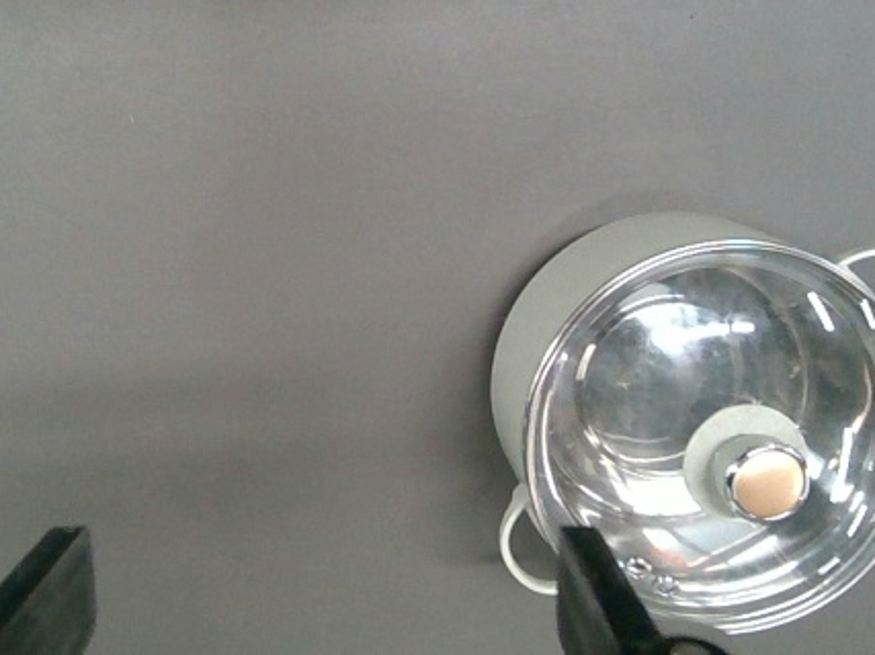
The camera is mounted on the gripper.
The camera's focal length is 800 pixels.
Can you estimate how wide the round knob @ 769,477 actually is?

1.7 in.

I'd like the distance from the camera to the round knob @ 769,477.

16.5 in.

